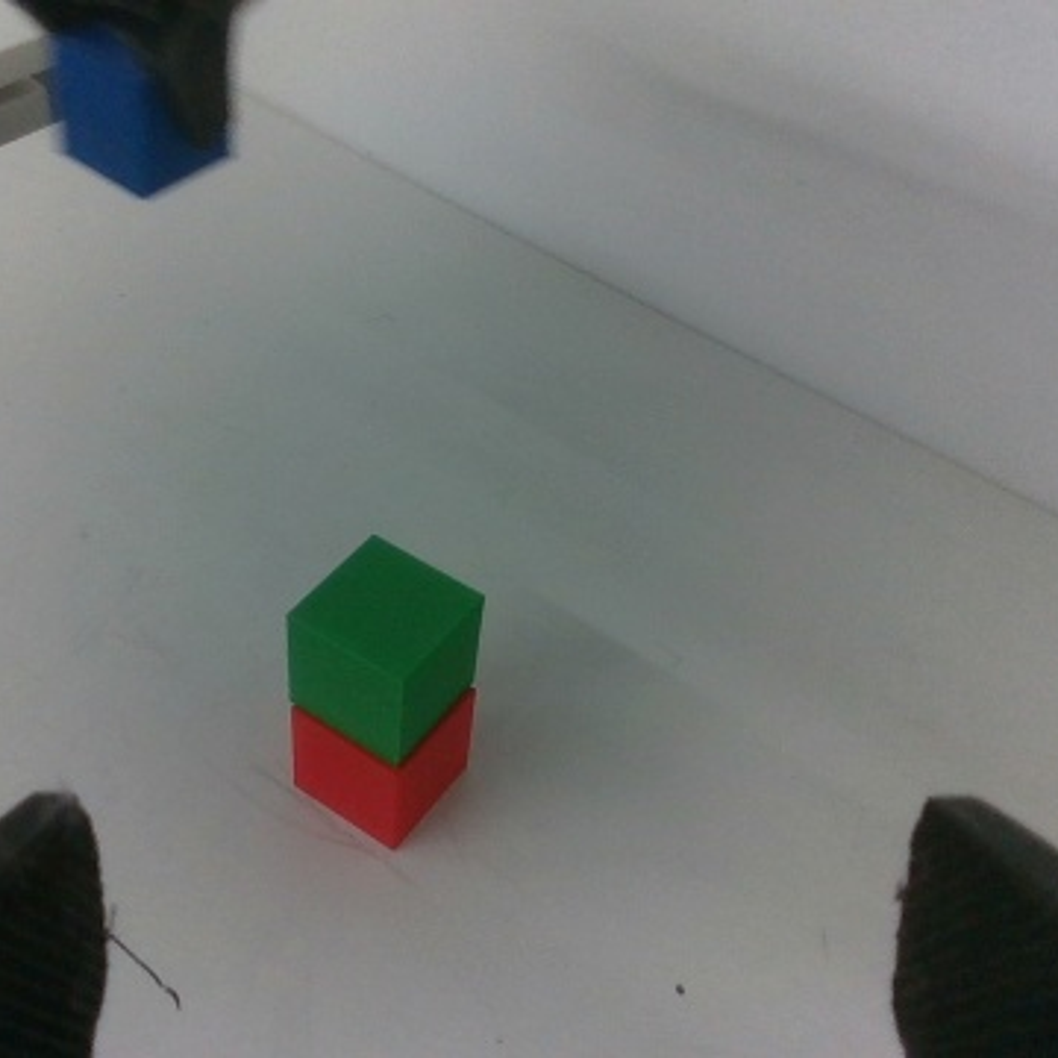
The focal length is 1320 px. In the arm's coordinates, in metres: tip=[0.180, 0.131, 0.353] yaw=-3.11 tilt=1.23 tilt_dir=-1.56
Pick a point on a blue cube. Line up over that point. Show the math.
Blue cube: pixel (136, 110)
Where the gripper would land: below the image
Gap right in the image ≈ -0.111 m
Gap up in the image ≈ 0.396 m
Image right, in the arm's axes = (cos(yaw), sin(yaw)) = (cos(-3.11), sin(-3.11)) = (-1.000, -0.032)
Image up, in the arm's axes = (-sin(yaw), cos(yaw)) = (0.032, -1.000)
Move = gap right · image right + gap up · image up = -0.111 · (-1.000, -0.032) + 0.396 · (0.032, -1.000) = (0.124, -0.392) m
Target = tip + move = (0.180, 0.131) + (0.124, -0.392) = (0.304, -0.261) m
Distance to move = √(0.124² + (-0.392)²) = 0.411 m
Lined up before the move (within 0.02 m)? 0.411 ≥ 0.02, so no
